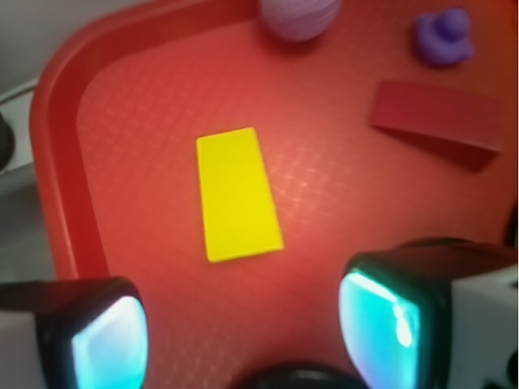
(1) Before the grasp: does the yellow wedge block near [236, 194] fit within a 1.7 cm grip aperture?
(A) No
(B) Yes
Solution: A
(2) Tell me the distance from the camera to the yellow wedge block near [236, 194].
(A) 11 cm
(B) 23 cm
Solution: A
